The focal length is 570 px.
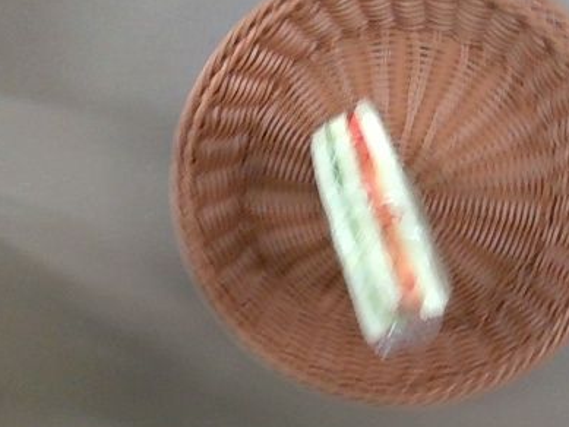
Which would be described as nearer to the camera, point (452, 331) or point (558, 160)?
point (558, 160)

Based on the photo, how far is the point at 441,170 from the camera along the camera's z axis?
38.1 cm

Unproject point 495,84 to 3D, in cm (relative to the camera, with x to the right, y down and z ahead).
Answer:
(13.7, -8.4, 36.8)

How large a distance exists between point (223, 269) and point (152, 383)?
156 mm

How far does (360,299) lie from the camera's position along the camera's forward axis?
12.46 inches

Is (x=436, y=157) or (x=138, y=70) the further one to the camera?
(x=138, y=70)

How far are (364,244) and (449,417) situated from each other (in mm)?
217

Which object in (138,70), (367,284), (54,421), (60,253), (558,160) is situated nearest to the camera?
(367,284)

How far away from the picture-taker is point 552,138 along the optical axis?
0.366 m

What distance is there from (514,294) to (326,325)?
0.458 feet

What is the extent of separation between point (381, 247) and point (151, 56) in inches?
8.80

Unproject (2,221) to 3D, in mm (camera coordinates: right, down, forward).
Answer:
(-230, 8, 480)

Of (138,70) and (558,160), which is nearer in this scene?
(558,160)

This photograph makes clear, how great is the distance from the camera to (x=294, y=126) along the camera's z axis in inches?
15.85

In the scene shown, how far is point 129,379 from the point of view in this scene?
498 millimetres

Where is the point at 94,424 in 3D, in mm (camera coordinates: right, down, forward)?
(-175, 195, 519)

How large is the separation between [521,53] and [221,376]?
13.30 inches

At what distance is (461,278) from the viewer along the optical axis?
1.323ft

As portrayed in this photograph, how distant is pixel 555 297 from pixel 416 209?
125mm

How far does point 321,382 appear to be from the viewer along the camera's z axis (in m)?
0.402

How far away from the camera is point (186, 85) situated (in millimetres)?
423

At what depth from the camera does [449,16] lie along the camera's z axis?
1.143ft

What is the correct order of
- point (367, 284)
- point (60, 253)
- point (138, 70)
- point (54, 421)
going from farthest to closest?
point (54, 421), point (60, 253), point (138, 70), point (367, 284)
